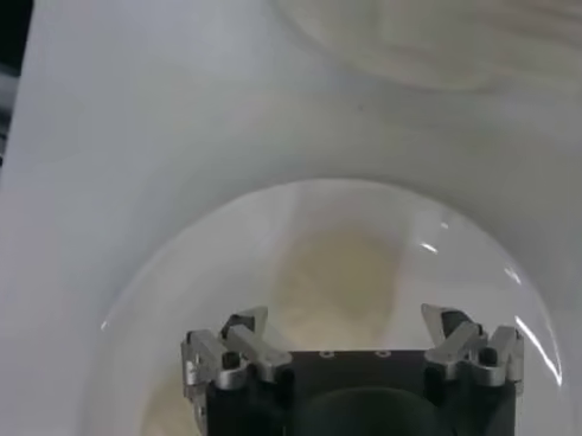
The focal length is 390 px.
Can you tell how far the pale bun at <341, 276> is from the camera? Give it in inches.
Answer: 10.1
Tell me the distance from the camera to the spot at pixel <501, 204>. Give it in inches.
Answer: 10.4
how far between the pale bun at <341, 276> and the spot at pixel <130, 275>
Give it in inches.
Answer: 5.4
In this picture, how far from the camera is the spot at pixel <39, 205>? Give it in inches.
Answer: 10.5
Tell me the distance from the camera to the spot at pixel <130, 275>. Give it in inches.
Answer: 10.4
How far does the spot at pixel <39, 205> sit from the spot at pixel <240, 198>? Give it in inches.
Answer: 5.1
I'd like the distance from the camera to the spot at pixel <565, 418>. Give it in inches.
Answer: 10.2
